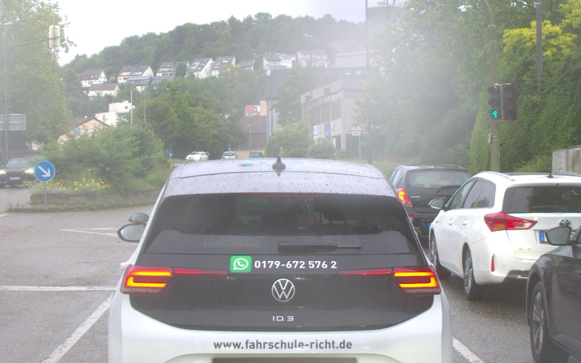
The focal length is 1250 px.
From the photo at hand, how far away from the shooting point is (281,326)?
582 cm

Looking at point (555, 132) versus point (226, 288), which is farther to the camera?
point (555, 132)

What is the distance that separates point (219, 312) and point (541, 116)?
27077mm

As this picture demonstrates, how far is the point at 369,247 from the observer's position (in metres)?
6.03

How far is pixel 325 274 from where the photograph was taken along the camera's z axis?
232 inches

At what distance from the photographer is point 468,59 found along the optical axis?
155 ft

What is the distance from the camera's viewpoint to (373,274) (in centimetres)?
583

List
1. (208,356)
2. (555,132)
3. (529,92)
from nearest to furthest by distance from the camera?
(208,356), (555,132), (529,92)

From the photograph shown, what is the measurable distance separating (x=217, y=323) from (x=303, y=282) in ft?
1.48

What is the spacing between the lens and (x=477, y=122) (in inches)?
1675

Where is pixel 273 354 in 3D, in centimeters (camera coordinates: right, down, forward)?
(-8, 80, 581)

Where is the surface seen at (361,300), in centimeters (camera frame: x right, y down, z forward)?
(34, 56, 591)

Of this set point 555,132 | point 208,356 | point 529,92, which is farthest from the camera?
point 529,92

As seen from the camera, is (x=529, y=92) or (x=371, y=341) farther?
(x=529, y=92)

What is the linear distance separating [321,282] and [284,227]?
0.31 metres

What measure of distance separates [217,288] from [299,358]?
50 centimetres

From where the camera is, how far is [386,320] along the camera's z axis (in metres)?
6.01

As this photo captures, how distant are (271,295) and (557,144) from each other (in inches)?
1020

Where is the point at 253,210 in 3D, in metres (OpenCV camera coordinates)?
(-0.18, 0.14, 5.87)

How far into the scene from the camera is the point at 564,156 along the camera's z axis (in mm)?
29001

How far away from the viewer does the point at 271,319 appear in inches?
230

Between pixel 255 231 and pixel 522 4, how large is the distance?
55.1 m
